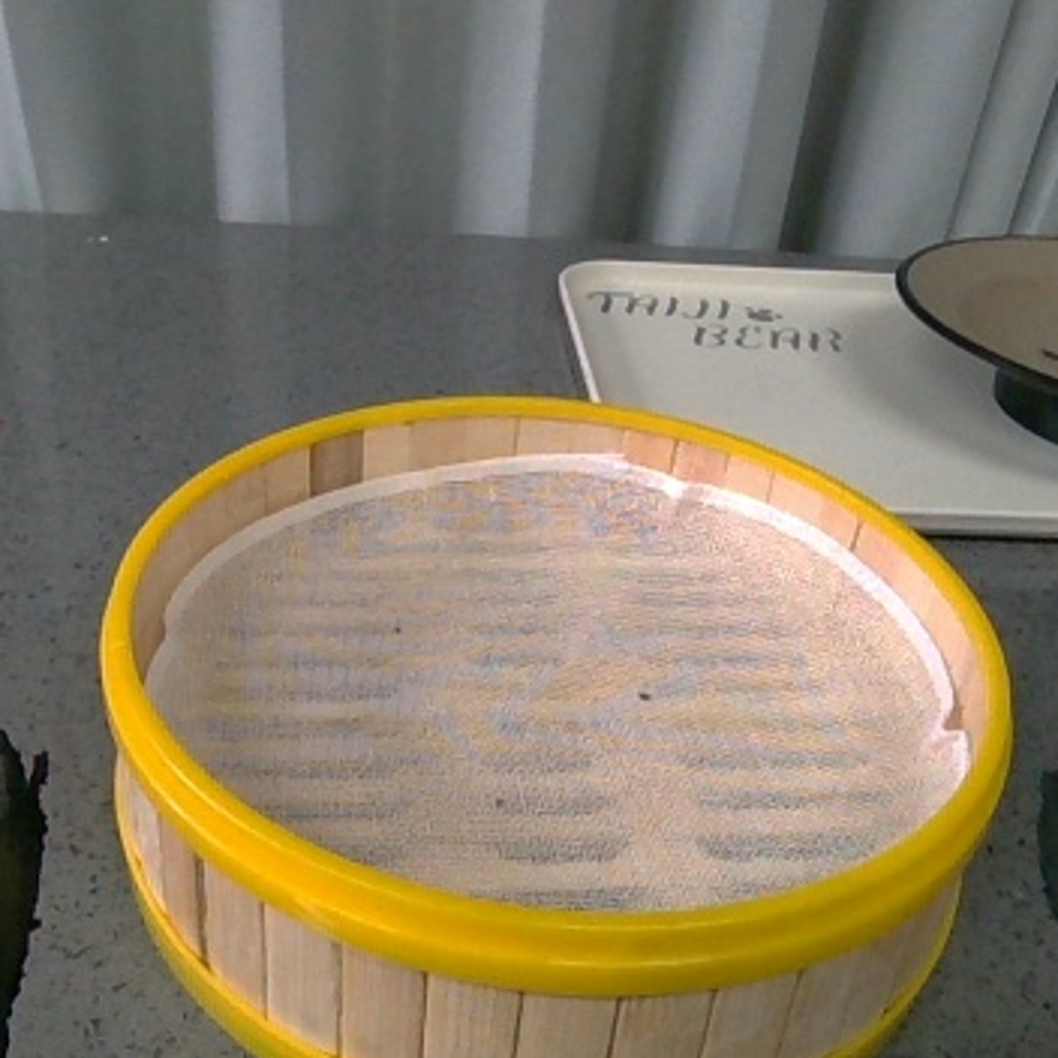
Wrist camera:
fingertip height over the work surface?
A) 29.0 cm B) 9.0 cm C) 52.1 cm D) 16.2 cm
D
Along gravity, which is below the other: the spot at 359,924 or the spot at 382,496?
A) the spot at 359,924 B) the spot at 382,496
B
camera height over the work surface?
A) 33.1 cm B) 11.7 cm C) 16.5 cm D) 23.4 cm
D
